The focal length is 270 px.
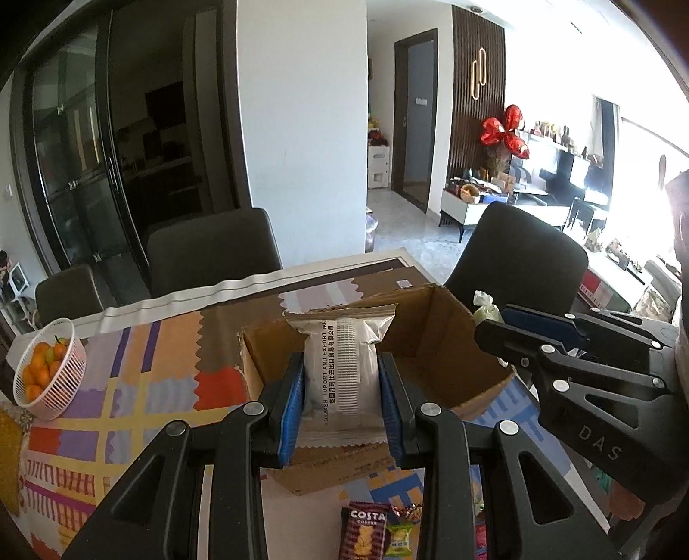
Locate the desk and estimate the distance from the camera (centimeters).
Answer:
[128,387], 33.5 centimeters

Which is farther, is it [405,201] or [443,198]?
[405,201]

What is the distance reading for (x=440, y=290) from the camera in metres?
0.297

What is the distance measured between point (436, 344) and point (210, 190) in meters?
1.456

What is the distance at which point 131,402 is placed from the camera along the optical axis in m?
0.314

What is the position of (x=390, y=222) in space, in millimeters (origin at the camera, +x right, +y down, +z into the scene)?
(490, -713, 2558)

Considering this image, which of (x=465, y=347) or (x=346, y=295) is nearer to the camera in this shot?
(x=465, y=347)

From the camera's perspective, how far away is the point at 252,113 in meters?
0.923

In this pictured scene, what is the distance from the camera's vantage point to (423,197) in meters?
2.972

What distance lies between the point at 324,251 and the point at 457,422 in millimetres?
1447

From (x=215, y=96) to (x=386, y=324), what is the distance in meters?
1.375

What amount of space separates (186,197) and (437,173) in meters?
2.827

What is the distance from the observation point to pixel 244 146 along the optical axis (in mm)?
1008

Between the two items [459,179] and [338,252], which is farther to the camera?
[459,179]

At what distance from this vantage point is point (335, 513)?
224 mm

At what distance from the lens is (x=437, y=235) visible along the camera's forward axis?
7.688ft

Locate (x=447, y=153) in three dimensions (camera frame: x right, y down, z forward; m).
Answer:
(0.983, -1.298, 2.067)

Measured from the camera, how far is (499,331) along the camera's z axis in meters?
0.117
